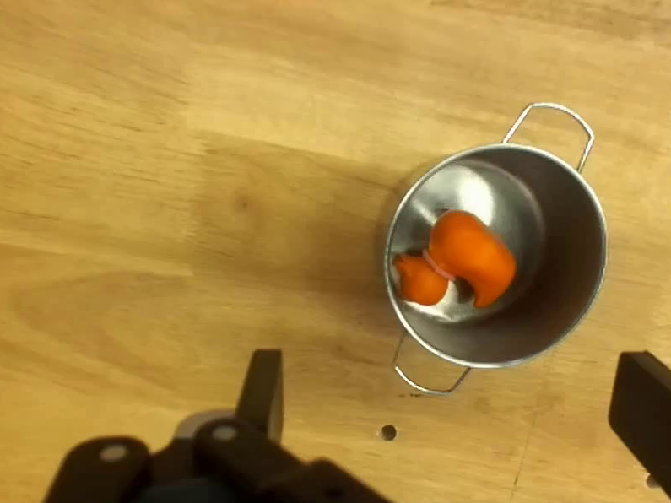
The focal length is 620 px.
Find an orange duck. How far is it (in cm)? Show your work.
Position in the image: (466, 254)
Edges: (420, 303), (493, 234)
Size in pixels = sqrt((493 - 420)^2 + (303 - 234)^2) = 100 px
True size ≈ 4.8 cm
Depth = focal length * true size / size in pixels = 620 * 4.8 / 100 = 29.8 cm
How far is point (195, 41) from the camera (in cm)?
30.0
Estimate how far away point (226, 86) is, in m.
0.30
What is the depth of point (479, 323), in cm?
31.9
